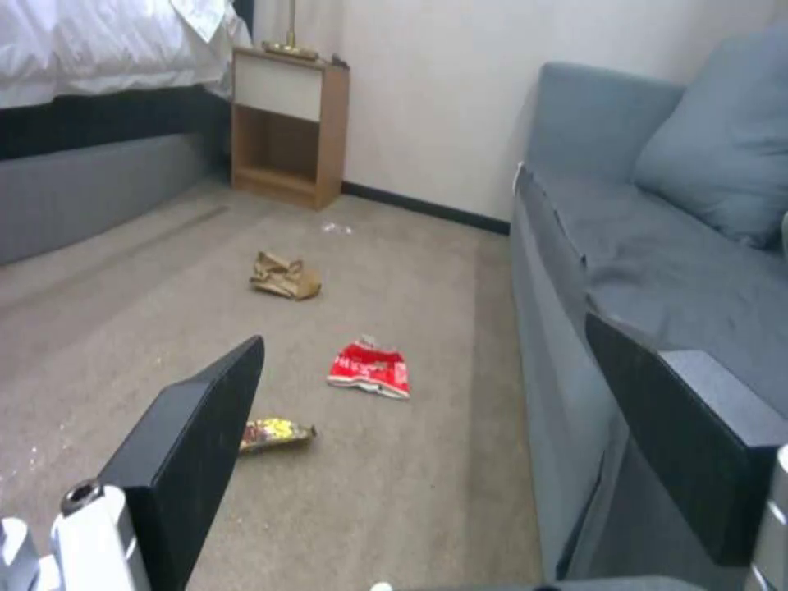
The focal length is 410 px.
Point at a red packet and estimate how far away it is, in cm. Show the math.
Pixel: (362, 366)
Edge pixels: (335, 358), (407, 374)
Apparent span = √((407 - 335)² + (374 - 358)²) = 74 px
Actual span ≈ 15.4 cm
Depth = focal length × actual span / apparent span = 410 × 15.4 / 74 = 85.3 cm
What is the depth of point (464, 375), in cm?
92.5
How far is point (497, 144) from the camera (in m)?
1.794
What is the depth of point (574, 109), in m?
1.544
